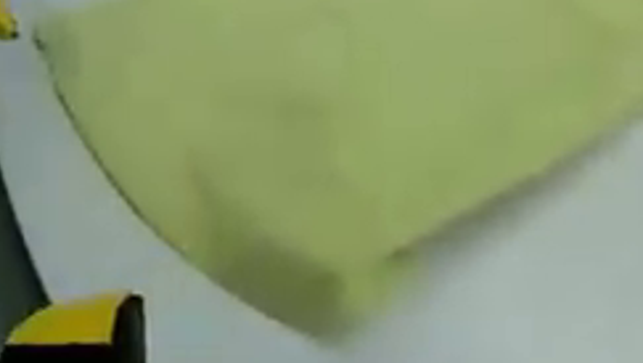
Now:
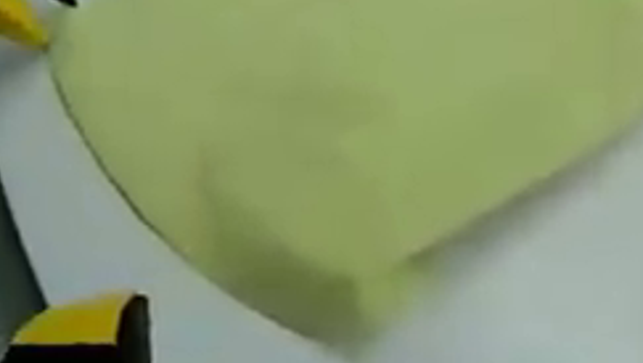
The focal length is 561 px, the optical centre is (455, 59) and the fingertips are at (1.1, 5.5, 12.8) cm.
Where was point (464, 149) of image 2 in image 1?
[447, 155]
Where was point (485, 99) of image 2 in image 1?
[468, 109]
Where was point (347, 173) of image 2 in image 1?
[336, 176]
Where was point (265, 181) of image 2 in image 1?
[259, 183]
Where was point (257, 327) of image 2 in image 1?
[252, 320]
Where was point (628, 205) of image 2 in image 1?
[602, 211]
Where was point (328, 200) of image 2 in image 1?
[317, 201]
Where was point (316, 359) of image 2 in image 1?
[308, 352]
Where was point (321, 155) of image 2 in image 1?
[311, 159]
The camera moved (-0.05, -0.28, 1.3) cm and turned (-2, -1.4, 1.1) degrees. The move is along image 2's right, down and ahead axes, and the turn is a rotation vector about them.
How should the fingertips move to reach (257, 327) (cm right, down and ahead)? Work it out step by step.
Match in image 1: (252, 320)
Lens distortion: large, but it mostly cancels out here
Corrected for the turn = (252, 320) rotated by (2, 1.4, -1.1) degrees = (275, 298)
Disparity in y = 298 - 327 = -29 px
Pixels from centre = 298 - 59 = 239 px
Depth = (focal length * move down - pixels from centre * move ahead) / disparity = (561 * (-0.28) - 239 * 1.3) / (-29) = (-157.08 - 310.7) / (-29) = -467.78 / (-29) = 16.1 cm
Right of the camera: about -6.5 cm
Down from the camera: about 8.8 cm
Offset = (right, down, depth) - fingertips = (-6.5, 8.8, 16.1) - (1.1, 5.5, 12.8) = (-7.6, 3.3, 3.3) cm
If I closed now, would that point be between the fingertips? no
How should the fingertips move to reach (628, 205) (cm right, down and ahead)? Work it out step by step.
Match in image 1: (602, 211)
Lens distortion: large, but it mostly cancels out here
Corrected for the turn = (602, 211) rotated by (2, 1.4, -1.1) degrees = (618, 188)
Disparity in y = 188 - 205 = -17 px
Pixels from centre = 188 - 59 = 129 px
Depth = (focal length * move down - pixels from centre * move ahead) / disparity = (561 * (-0.28) - 129 * 1.3) / (-17) = (-157.08 - 167.7) / (-17) = -324.78 / (-17) = 19.1 cm
Right of the camera: about 6.2 cm
Down from the camera: about 5.3 cm
Offset = (right, down, depth) - fingertips = (6.2, 5.3, 19.1) - (1.1, 5.5, 12.8) = (5.1, -0.2, 6.3) cm
If I closed now, would that point be between the fingertips? no
